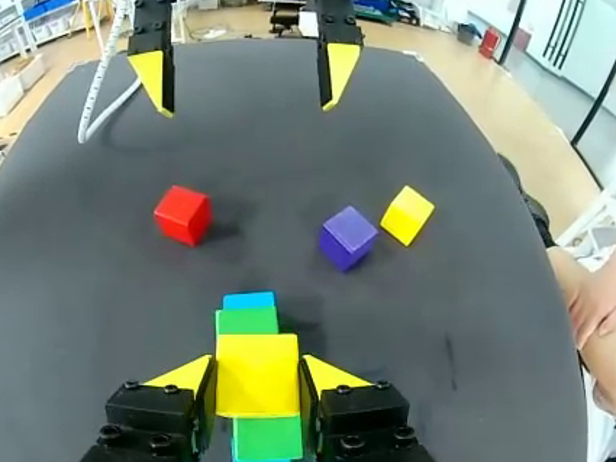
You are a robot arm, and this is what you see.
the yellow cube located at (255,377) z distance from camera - 10.5 centimeters
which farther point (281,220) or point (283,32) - point (283,32)
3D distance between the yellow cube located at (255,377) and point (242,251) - 13.2 centimeters
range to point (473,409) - 17.6 centimeters
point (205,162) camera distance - 27.4 centimeters
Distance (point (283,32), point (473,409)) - 290.9 centimeters
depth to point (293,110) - 33.9 centimeters
